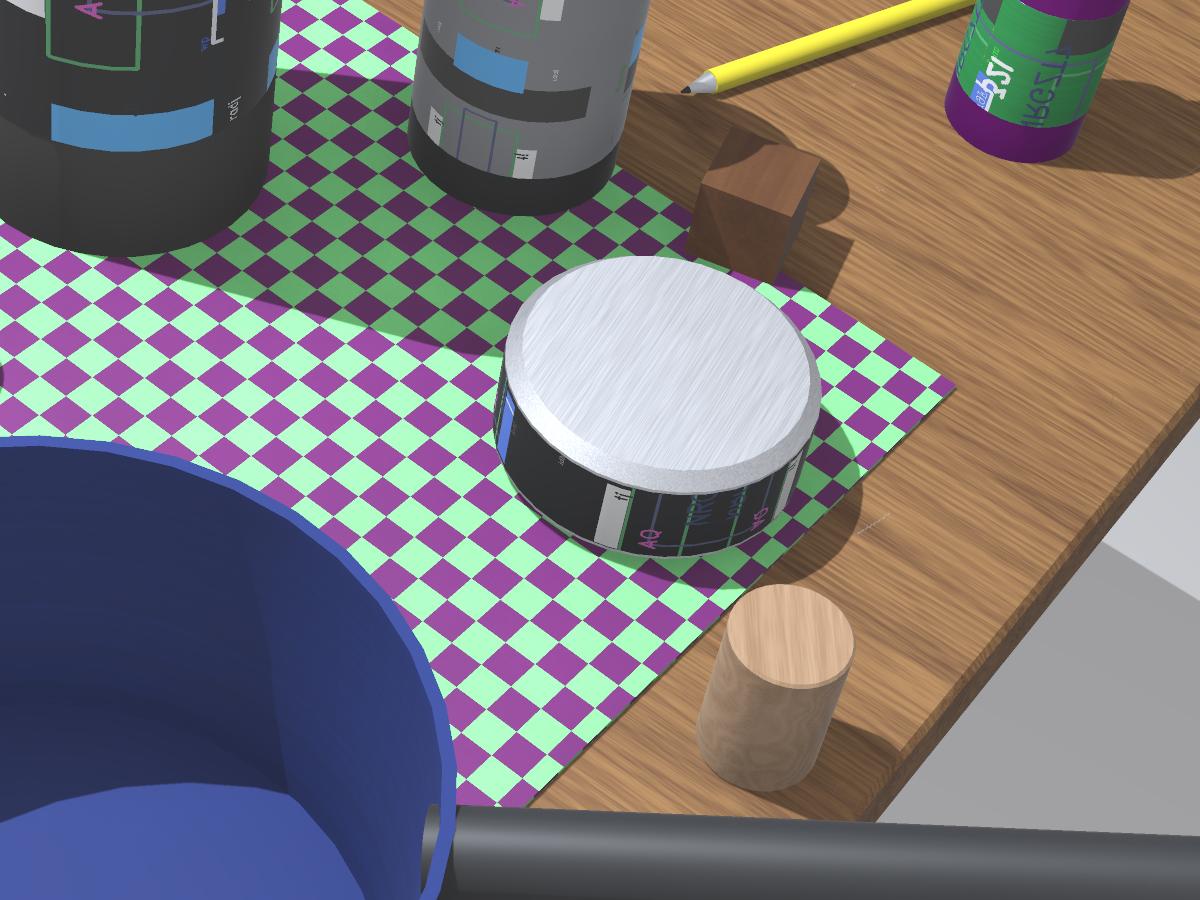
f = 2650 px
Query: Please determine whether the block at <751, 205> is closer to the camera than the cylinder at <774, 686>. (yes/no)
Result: No
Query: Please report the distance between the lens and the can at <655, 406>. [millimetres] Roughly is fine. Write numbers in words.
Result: Six hundred eighty-six millimetres
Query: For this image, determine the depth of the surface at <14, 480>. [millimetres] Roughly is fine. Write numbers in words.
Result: Five hundred seventy-five millimetres
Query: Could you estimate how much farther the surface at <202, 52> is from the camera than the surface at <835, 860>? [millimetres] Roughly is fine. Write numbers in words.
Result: One hundred eighty-two millimetres
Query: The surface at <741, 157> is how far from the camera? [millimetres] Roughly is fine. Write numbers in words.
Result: Seven hundred sixty-six millimetres
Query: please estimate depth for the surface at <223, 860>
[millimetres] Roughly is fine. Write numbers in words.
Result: Six hundred thirteen millimetres
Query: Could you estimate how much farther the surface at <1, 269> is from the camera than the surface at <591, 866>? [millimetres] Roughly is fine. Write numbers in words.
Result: Two hundred fifteen millimetres
